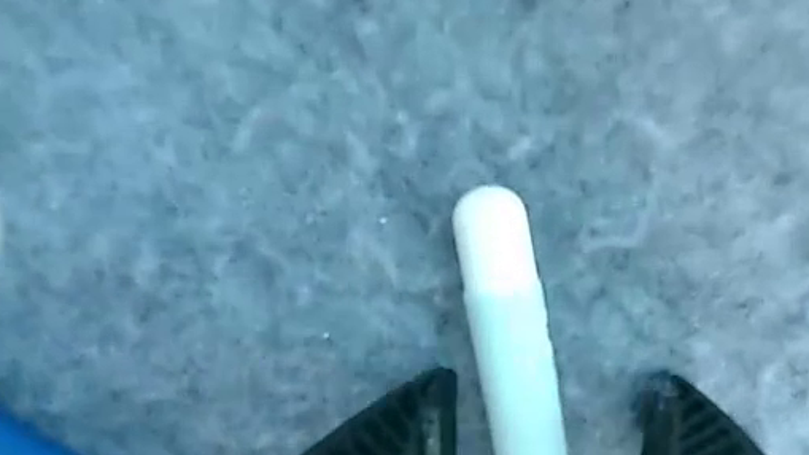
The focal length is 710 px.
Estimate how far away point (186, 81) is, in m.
0.107
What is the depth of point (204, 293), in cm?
11.5
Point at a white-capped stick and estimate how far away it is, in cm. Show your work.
Position in the image: (510, 333)
Edges: (488, 419), (561, 407)
Span in pixels = √((561 - 488)² + (419 - 407)²) = 74 px
Actual span ≈ 1.2 cm
Distance = focal length · actual span / span in pixels = 710 · 1.2 / 74 = 11.5 cm
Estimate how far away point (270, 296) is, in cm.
11.5
